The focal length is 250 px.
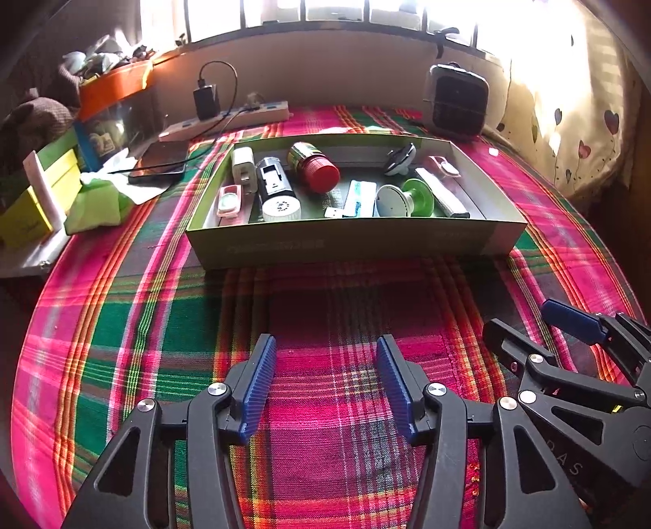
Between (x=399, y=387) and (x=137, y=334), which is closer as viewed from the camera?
(x=399, y=387)

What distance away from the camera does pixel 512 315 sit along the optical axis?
0.134 meters

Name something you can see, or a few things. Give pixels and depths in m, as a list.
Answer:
- plaid cloth (334, 318): 0.138 m
- green tray (349, 240): 0.147 m

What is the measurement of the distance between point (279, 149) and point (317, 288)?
0.544 ft

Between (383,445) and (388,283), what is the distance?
94 millimetres

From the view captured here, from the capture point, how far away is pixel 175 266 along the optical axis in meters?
0.164

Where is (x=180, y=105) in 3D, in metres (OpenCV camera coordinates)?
(-0.361, -0.431, 0.442)

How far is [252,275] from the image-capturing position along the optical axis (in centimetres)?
15.7

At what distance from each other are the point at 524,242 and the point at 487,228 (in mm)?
84

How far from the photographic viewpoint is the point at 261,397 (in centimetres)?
8.7

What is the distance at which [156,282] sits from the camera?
0.507 feet

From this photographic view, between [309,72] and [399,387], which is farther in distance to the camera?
[309,72]

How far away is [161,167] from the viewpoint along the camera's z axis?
0.789ft

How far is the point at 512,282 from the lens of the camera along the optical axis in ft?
0.498

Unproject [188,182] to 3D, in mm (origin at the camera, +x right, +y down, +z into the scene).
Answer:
(-156, -108, 242)

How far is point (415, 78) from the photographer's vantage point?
0.424 metres

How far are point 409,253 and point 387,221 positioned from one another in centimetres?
3.5

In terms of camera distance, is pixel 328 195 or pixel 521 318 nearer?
pixel 521 318
